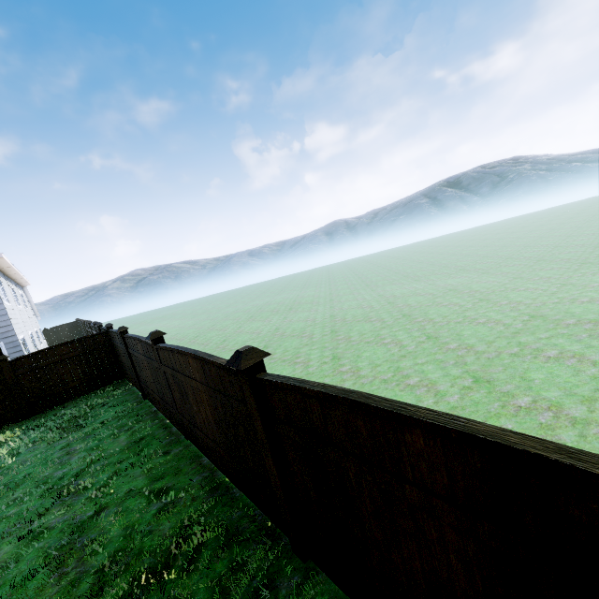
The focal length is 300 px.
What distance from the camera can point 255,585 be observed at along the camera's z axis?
2906 mm

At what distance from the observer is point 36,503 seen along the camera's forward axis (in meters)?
5.18

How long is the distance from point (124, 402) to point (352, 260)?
41.9 m

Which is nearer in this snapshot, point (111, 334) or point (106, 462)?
point (106, 462)

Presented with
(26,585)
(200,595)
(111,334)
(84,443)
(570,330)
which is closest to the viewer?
(200,595)

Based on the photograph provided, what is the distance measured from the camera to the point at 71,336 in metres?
35.1

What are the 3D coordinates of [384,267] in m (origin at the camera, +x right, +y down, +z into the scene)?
(7.93, -3.02, 28.03)

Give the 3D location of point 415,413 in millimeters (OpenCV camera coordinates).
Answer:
(573, 564, 1485)

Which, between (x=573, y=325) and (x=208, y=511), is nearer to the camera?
(x=208, y=511)

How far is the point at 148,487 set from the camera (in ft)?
15.3

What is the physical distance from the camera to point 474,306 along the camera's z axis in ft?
31.1

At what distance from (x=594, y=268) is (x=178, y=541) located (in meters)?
14.7

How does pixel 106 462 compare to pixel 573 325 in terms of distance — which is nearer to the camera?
pixel 106 462

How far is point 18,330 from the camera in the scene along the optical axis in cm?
1463

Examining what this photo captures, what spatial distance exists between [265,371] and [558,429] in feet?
12.7

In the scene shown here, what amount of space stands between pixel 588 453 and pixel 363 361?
256 inches

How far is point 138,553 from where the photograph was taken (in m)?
3.62

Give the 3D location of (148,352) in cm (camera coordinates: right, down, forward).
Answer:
(-323, 113, 640)

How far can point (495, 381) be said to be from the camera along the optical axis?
5.18 meters

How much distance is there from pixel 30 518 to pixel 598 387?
887cm

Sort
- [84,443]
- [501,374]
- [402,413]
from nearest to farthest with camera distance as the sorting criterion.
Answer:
[402,413] < [501,374] < [84,443]

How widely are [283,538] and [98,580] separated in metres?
2.16

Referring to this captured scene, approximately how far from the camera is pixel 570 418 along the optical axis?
393 centimetres
